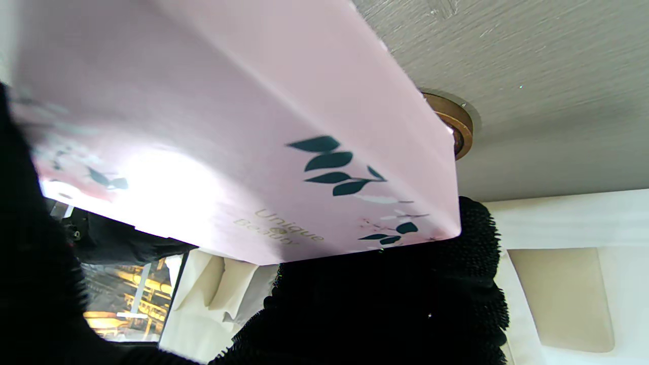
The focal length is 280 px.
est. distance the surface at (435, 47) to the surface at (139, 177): 0.176 metres
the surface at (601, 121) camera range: 0.205 metres
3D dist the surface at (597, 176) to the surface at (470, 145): 0.165 metres
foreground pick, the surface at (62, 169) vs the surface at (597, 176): the surface at (62, 169)
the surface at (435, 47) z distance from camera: 0.169 metres
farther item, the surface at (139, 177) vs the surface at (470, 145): the surface at (470, 145)
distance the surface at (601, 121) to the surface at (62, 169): 0.313 metres
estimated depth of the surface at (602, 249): 0.316 metres
